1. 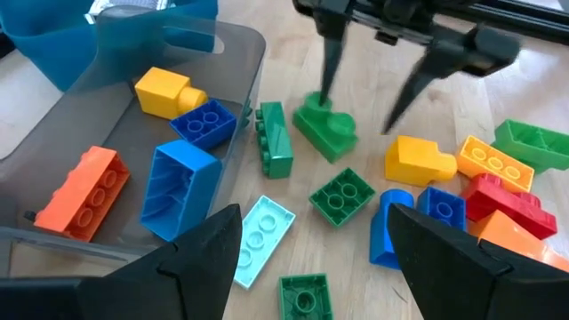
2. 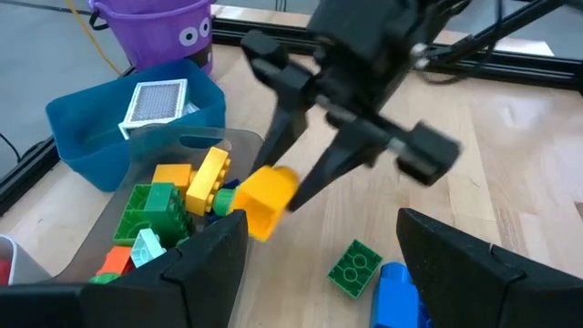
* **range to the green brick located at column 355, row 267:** 0.272 m.
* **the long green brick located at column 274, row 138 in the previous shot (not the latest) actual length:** 0.070 m.
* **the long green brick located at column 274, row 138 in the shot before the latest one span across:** 0.027 m.
